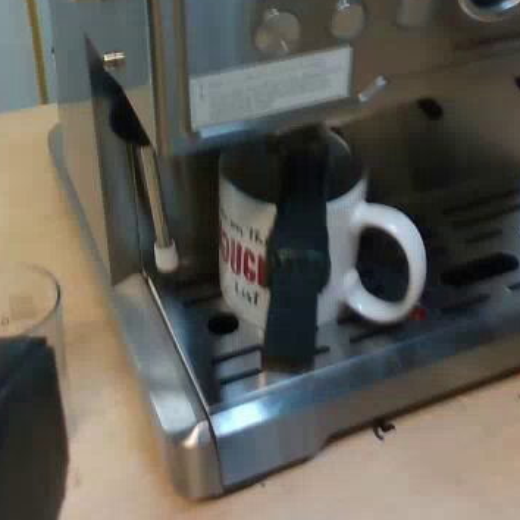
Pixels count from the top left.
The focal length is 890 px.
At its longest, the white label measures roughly 7cm.
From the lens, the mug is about 47cm away.
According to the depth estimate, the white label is 35cm from the camera.
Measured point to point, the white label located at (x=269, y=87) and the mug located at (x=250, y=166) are 12cm apart.
